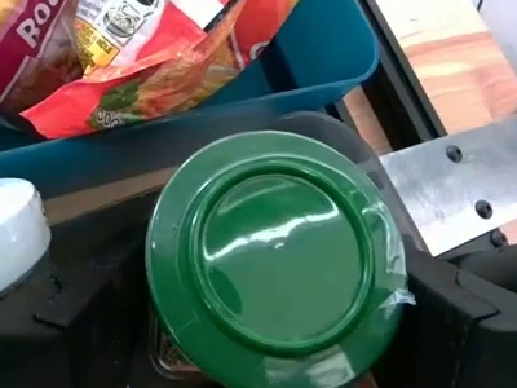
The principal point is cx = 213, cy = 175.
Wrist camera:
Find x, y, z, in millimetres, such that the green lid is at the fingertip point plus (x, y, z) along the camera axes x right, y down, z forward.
(0, -4, -36)

